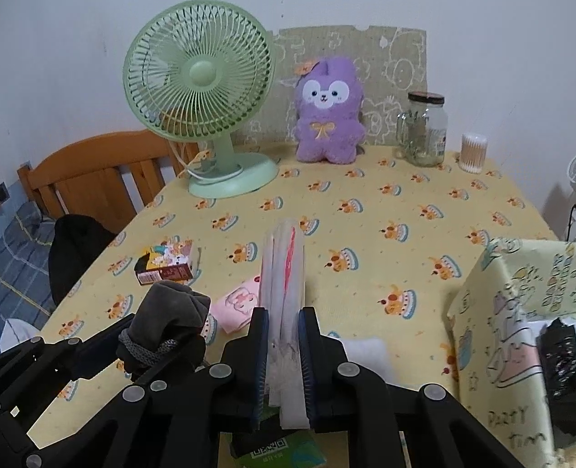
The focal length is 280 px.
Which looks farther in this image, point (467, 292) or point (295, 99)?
point (295, 99)

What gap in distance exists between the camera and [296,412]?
0.400ft

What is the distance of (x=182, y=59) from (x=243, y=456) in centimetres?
42.9

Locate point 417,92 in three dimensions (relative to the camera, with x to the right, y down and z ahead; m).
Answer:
(0.260, -0.286, 0.467)

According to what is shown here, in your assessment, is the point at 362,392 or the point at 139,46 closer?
the point at 362,392

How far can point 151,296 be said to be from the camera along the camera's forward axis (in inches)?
4.86

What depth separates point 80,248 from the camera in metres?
0.662

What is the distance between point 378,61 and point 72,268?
0.941 metres

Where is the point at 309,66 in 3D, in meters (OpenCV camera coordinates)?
(0.046, -0.347, 0.505)

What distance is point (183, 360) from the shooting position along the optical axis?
0.389 ft

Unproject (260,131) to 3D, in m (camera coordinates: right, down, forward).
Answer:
(-0.067, -0.248, 0.647)

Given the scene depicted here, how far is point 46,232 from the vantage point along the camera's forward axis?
30.41 inches

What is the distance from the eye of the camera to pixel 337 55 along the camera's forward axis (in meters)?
0.509

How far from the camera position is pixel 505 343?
0.109m

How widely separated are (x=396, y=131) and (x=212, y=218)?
45.3cm

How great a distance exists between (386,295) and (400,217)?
5.86 inches

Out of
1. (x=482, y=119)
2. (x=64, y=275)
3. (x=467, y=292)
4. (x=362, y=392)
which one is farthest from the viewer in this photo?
(x=64, y=275)

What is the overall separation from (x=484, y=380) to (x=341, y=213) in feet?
0.968

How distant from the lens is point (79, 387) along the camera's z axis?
0.625ft

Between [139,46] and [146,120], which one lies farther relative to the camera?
[146,120]

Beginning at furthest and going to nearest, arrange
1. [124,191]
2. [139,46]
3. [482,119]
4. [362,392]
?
[124,191], [482,119], [139,46], [362,392]

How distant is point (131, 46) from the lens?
0.893 feet

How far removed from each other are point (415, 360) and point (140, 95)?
1.477 feet
